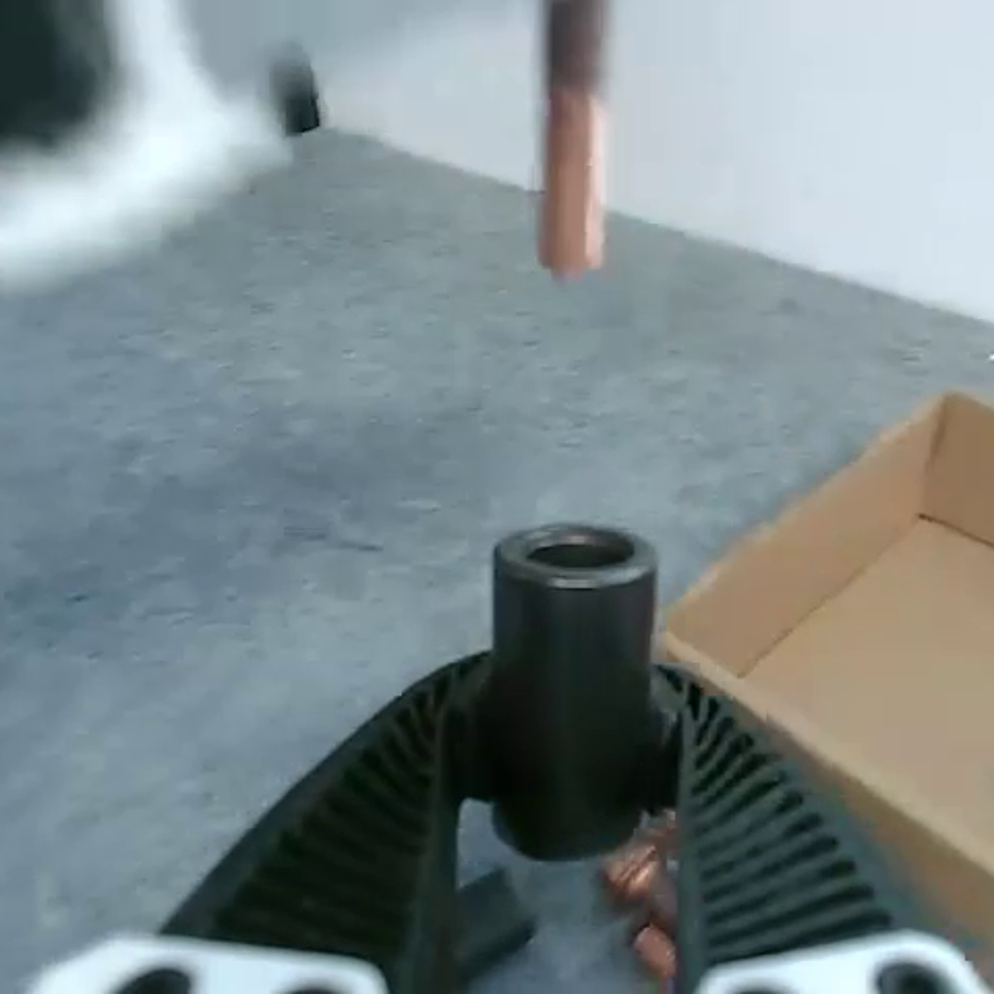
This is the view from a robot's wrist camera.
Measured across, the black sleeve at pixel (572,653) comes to 2.1 cm.
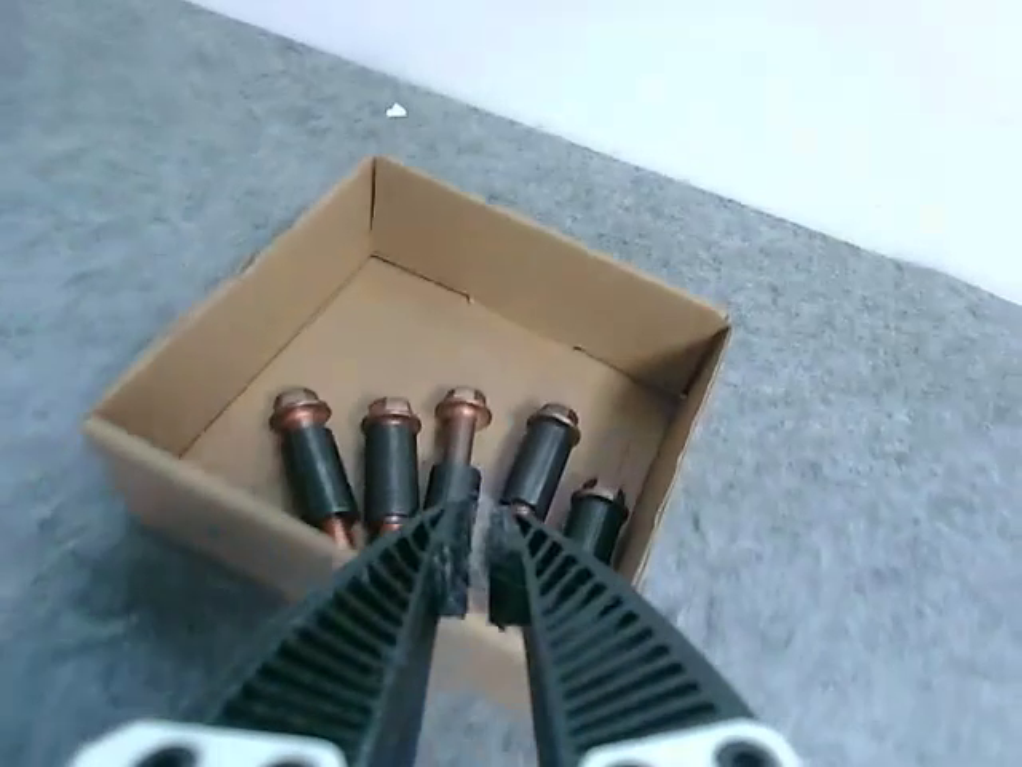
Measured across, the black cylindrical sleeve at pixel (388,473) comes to 1.7 cm.
